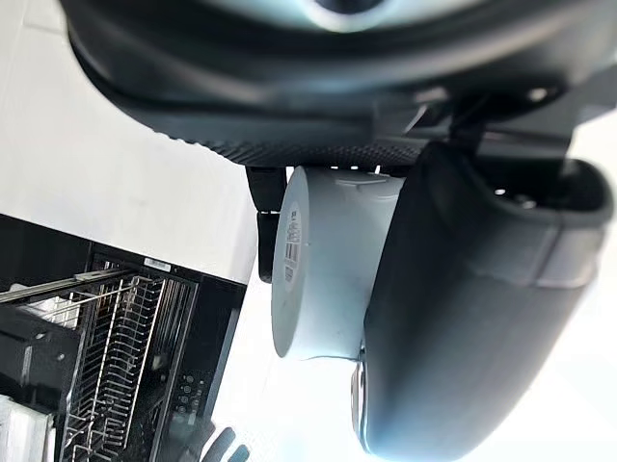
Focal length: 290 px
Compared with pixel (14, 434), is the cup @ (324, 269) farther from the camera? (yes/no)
no
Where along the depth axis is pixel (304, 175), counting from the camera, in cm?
About 9.0cm.
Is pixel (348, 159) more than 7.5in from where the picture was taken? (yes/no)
no
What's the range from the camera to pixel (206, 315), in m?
0.640m.
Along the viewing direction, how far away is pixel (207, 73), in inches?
Its depth is about 1.7in.
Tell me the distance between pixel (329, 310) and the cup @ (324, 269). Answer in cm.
It comes to 1.1cm.
